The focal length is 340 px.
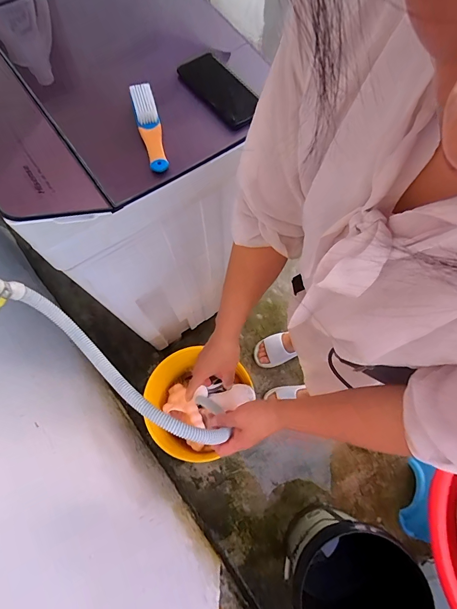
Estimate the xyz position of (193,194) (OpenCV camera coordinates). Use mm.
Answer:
(-59, -186, 576)

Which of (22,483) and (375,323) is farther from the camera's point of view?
(22,483)

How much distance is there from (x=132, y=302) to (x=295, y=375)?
0.766m

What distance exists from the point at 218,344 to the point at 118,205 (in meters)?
0.259

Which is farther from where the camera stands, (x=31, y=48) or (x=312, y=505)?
(x=312, y=505)

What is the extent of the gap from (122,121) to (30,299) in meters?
1.179

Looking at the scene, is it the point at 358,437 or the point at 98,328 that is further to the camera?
the point at 98,328

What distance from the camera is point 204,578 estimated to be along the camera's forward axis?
834 millimetres

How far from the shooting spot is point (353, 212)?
0.279 m

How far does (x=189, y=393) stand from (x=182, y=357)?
389mm

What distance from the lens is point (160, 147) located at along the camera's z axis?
53.4 centimetres

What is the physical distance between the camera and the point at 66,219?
17.87 inches

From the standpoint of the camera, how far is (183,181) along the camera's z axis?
1.741 feet

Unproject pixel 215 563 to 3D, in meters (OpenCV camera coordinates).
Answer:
(-0.037, 0.746, 0.978)

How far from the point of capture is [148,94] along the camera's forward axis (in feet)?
1.708

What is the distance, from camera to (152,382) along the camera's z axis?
0.953 m

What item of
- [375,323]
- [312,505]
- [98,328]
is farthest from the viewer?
[98,328]

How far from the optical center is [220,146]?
53.3 cm

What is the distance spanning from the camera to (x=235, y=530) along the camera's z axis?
3.759ft

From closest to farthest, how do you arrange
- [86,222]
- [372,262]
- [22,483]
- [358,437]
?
[372,262]
[358,437]
[86,222]
[22,483]

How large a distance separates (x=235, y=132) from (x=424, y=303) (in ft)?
1.370

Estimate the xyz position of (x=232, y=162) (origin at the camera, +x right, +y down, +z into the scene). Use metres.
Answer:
(0.007, -0.239, 0.571)

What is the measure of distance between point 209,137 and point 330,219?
309 mm
